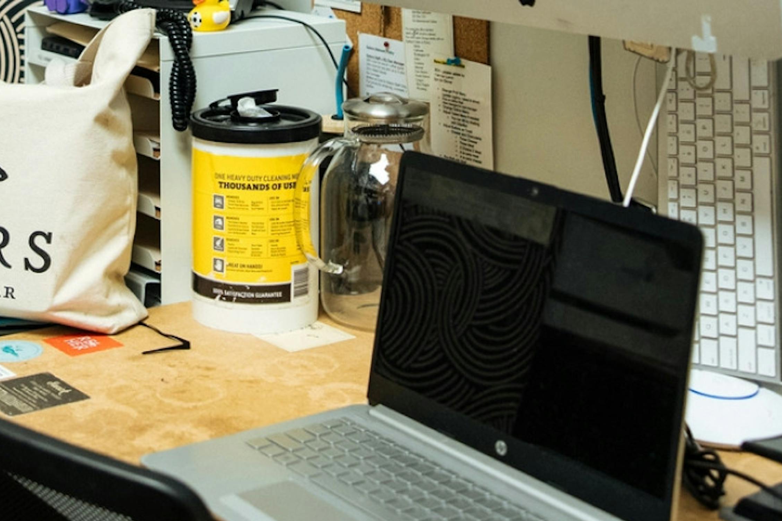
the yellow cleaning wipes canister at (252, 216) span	0.23m
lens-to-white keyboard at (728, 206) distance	1.66m
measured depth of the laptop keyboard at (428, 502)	1.48m
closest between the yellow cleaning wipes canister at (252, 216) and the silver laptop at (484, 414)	the silver laptop
